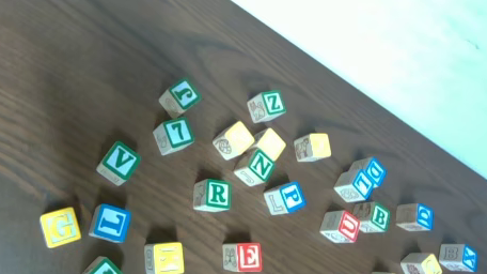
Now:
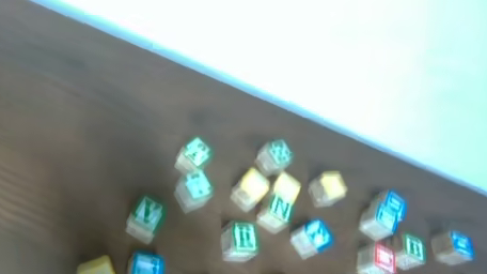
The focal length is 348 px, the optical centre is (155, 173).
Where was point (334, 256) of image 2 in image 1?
[302, 216]
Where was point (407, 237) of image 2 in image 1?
[376, 205]
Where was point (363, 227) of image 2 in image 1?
[338, 188]
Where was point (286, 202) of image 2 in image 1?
[268, 160]
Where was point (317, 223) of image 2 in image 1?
[294, 185]
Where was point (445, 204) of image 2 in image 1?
[423, 172]
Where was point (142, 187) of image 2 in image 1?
[119, 128]
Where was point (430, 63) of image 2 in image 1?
[464, 24]
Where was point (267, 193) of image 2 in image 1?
[250, 146]
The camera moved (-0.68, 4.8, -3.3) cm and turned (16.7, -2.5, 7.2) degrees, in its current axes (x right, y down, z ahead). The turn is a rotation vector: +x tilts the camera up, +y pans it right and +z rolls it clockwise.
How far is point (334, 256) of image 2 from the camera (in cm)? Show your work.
Same point in image 1: (302, 216)
Lens distortion: small
Corrected for the turn = (302, 216) rotated by (-16.7, 2.5, -7.2) degrees = (344, 305)
Parallax in y = 305 − 256 = 49 px
Pixels from centre = 305 − 173 = 132 px
Depth = (focal length × move down − pixels from centre × move ahead) ÷ parallax = (348 × 4.8 − 132 × (-3.3)) ÷ 49 = (1670.4 − (-435.6)) ÷ 49 = 2106 ÷ 49 = 43.0 cm
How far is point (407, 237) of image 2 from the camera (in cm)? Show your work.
Same point in image 1: (376, 205)
Lens distortion: small
Corrected for the turn = (376, 205) rotated by (-16.7, 2.5, -7.2) degrees = (422, 283)
Parallax in y = 283 − 237 = 46 px
Pixels from centre = 283 − 173 = 110 px
Depth = (focal length × move down − pixels from centre × move ahead) ÷ parallax = (348 × 4.8 − 110 × (-3.3)) ÷ 46 = (1670.4 − (-363)) ÷ 46 = 2033.4 ÷ 46 = 44.2 cm
